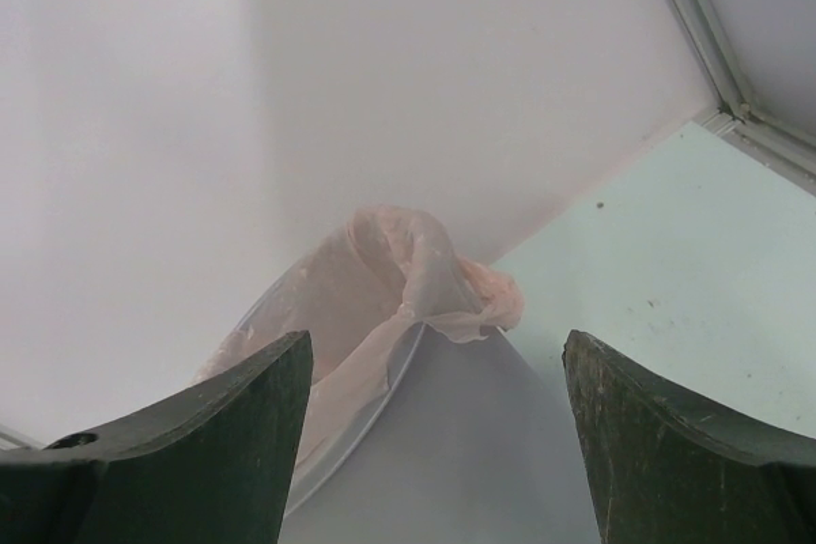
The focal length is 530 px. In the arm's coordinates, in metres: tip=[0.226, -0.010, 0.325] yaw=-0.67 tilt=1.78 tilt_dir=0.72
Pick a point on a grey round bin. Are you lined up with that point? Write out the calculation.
Grey round bin: at (449, 502)
Spot straight below the gripper: below the picture
Gap right in the picture: about -0.104 m
Gap up in the picture: about 0.059 m
Picture right, in the arm's axes = (cos(yaw), sin(yaw)) = (cos(-0.67), sin(-0.67)) = (0.784, -0.621)
Picture up, in the arm's axes = (-sin(yaw), cos(yaw)) = (0.621, 0.784)
Move = gap right * picture right + gap up * picture up = -0.104 * (0.784, -0.621) + 0.059 * (0.621, 0.784) = (-0.045, 0.111) m
New position = tip + move = (0.226, -0.010) + (-0.045, 0.111) = (0.181, 0.101) m
Length of the move = sqrt((-0.045)^2 + 0.111^2) = 0.120 m
Lined up (within 0.02 m)? 0.120 >= 0.02, so no
